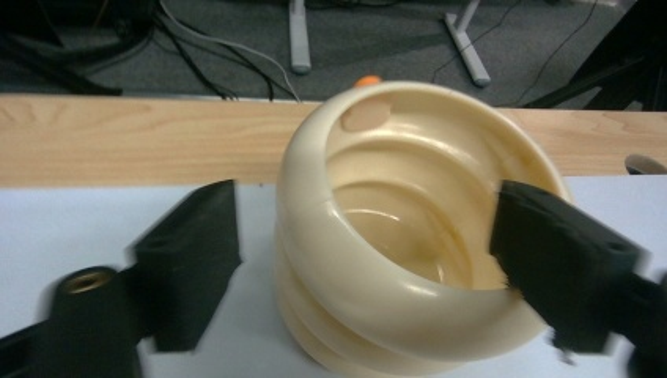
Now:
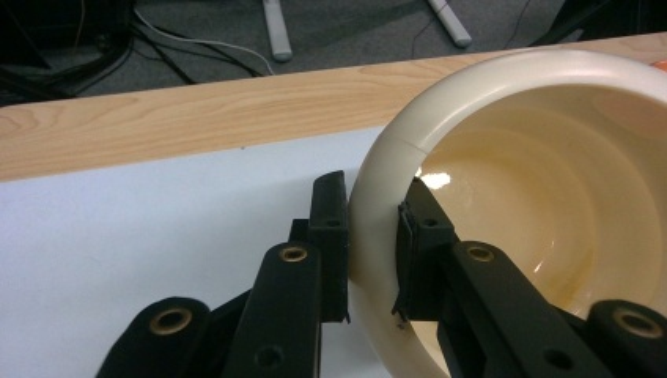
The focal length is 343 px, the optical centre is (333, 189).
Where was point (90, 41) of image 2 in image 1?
[110, 25]
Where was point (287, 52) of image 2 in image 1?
[306, 66]
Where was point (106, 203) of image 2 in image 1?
[94, 232]
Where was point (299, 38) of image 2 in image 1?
[320, 53]
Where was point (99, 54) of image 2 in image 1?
[117, 38]
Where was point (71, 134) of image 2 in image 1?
[70, 137]
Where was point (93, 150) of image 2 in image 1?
[91, 160]
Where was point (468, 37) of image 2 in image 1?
[487, 77]
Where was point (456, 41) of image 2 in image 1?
[475, 80]
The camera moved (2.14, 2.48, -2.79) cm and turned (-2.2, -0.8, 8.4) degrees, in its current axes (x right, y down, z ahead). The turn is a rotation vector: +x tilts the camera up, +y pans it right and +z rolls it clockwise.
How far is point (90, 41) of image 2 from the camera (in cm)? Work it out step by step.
Same point in image 1: (110, 25)
Lens distortion: small
With the camera's turn undone = (110, 25) rotated by (2.2, 0.8, -8.4) degrees = (90, 45)
Parallax in y = 45 − 41 = 4 px, too small to triangulate
Depth by eye ≈ 118.7 cm
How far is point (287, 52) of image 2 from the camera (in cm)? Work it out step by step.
Same point in image 1: (306, 66)
Lens distortion: small
With the camera's turn undone = (306, 66) rotated by (2.2, 0.8, -8.4) degrees = (292, 56)
Parallax in x = 292 − 287 = 5 px, too small to triangulate
Depth by eye ≈ 126.8 cm
